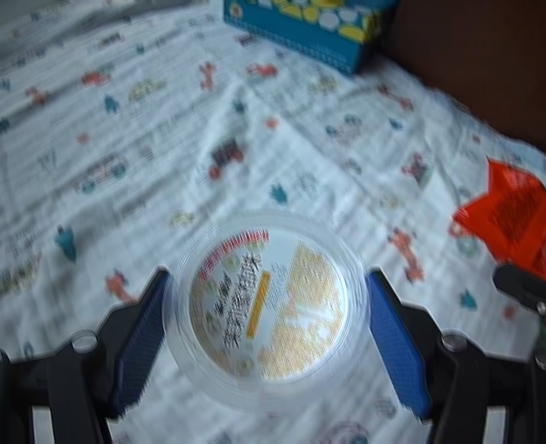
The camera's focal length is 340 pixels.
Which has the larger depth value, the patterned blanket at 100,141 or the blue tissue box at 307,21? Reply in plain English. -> Out of the patterned blanket at 100,141 and the blue tissue box at 307,21, the one further from the camera is the blue tissue box.
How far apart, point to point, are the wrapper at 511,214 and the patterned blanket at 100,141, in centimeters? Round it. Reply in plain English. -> Going straight from the wrapper at 511,214 to the patterned blanket at 100,141 covers 34 cm.
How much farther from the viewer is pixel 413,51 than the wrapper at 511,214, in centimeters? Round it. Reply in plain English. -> The additional distance from the camera to pixel 413,51, beyond the wrapper at 511,214, is 22 cm.
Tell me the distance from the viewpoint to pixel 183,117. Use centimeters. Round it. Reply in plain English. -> The range from the camera to pixel 183,117 is 32 cm.
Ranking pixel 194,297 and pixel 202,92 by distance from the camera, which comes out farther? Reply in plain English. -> Looking at pixel 194,297 and pixel 202,92, the one further back is pixel 202,92.
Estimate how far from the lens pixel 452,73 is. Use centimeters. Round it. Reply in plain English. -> The depth of pixel 452,73 is 38 cm.
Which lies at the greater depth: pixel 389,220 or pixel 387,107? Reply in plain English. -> Comparing pixel 387,107 and pixel 389,220, the more distant object is pixel 387,107.
